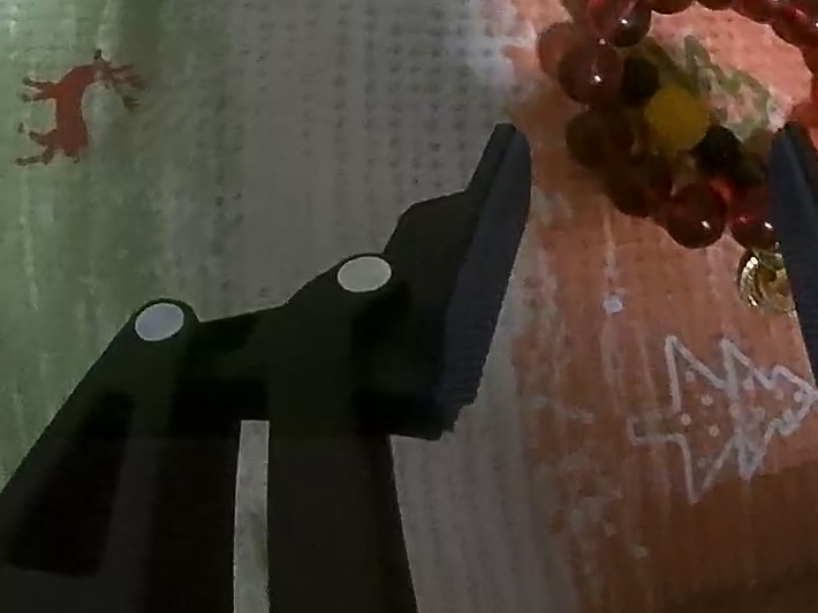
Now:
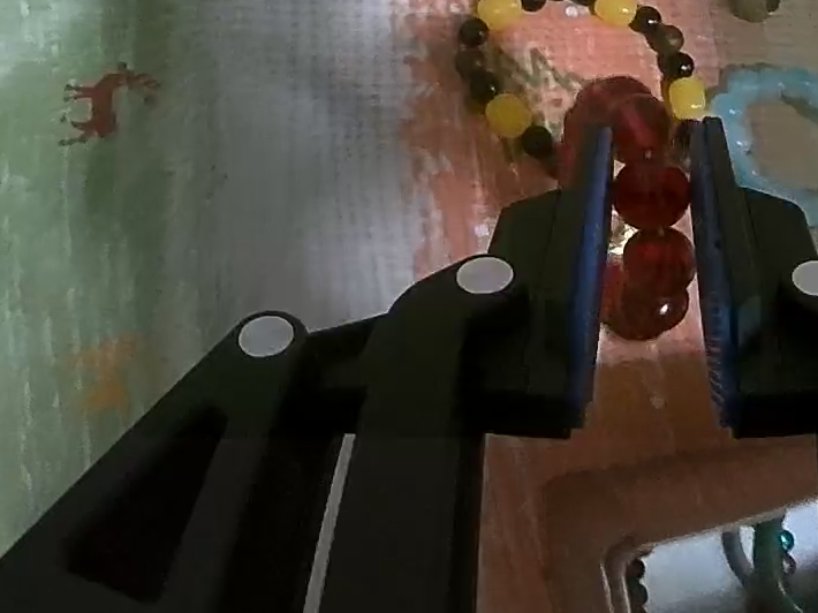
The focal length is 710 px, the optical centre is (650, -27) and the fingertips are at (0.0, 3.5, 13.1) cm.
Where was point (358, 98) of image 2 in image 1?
[435, 106]
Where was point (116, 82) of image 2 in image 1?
[89, 76]
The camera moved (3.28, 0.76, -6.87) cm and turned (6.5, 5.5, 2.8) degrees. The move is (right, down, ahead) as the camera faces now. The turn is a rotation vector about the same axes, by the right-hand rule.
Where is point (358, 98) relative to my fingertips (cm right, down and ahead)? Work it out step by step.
Match in image 1: (435, 106)
Lens distortion: noticeable, but triangulation still works here
Corrected for the turn = (435, 106) rotated by (-6.5, -5.5, -2.8) degrees = (360, 211)
Shift in y = 211 − 98 = 113 px
Pixels from centre = 211 − (-27) = 238 px
Depth = (focal length × move down − pixels from centre × move ahead) / shift = (710 × 0.76 − 238 × (-6.87)) / 113 = (539.6 − (-1635.06)) / 113 = 2174.66 / 113 = 19.2 cm
Right of the camera ≈ -8.5 cm
Down from the camera ≈ 3.7 cm
From the fingertips = (right, down, depth) − fingertips = (-8.5, 3.7, 19.2) − (0.0, 3.5, 13.1) = (-8.5, 0.2, 6.1) cm
Between the fingers? no
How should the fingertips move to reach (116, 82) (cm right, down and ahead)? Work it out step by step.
Match in image 1: (89, 76)
Lens distortion: too large to triangulate
Estimated depth ≈ 17.2 cm
Right of the camera ≈ -16.5 cm
Down from the camera ≈ 3.4 cm
From the fingertips = (right, down, depth) − fingertips = (-16.5, 3.4, 17.2) − (0.0, 3.5, 13.1) = (-16.5, -0.1, 4.1) cm
Between the fingers? no
